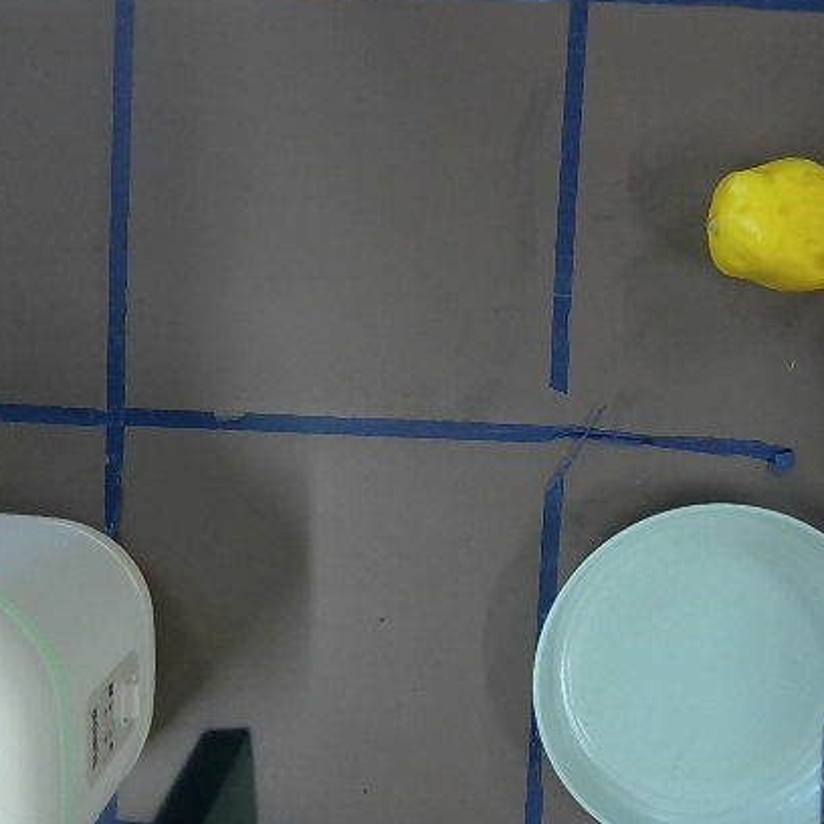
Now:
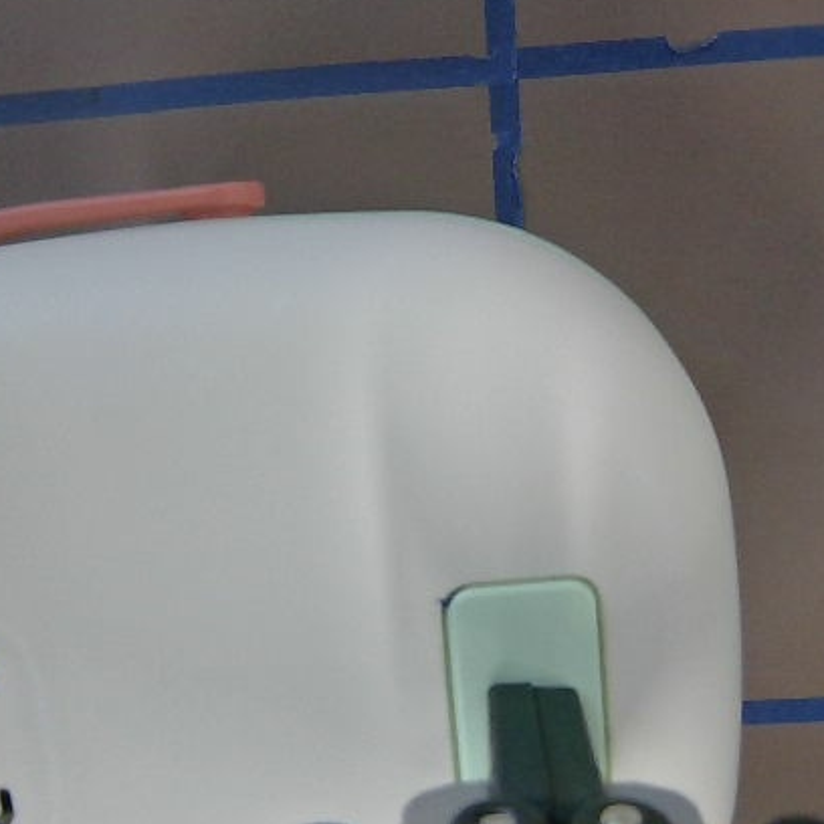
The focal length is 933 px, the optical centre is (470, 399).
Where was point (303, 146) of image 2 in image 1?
out of view
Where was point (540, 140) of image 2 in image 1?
[135, 462]
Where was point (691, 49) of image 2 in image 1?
[228, 420]
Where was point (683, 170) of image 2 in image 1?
[220, 489]
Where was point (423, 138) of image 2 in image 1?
[64, 452]
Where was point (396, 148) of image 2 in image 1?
[47, 457]
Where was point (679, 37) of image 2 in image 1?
[221, 413]
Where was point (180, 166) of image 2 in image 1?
out of view
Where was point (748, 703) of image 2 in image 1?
out of view
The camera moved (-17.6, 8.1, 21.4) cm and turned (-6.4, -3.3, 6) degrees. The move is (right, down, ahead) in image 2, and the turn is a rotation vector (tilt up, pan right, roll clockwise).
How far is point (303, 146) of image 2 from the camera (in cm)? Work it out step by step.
Match in image 1: out of view, so can't triangulate
Depth by eye ≈ 31.5 cm
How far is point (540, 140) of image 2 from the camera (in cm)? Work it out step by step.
Match in image 1: (135, 462)
Lens distortion: small
With the camera's turn undone = (135, 462) rotated by (6.4, 3.3, -6) degrees = (198, 389)
Parallax in x = 198 - 540 = -342 px
Pixels from centre = 198 - 470 = -272 px
Depth = (focal length * move right - pixels from centre * move ahead) / parallax = (933 * (-17.6) - (-272) * 21.4) / (-342) = (-16420.8 - (-5820.8)) / (-342) = -10600 / (-342) = 31.0 cm
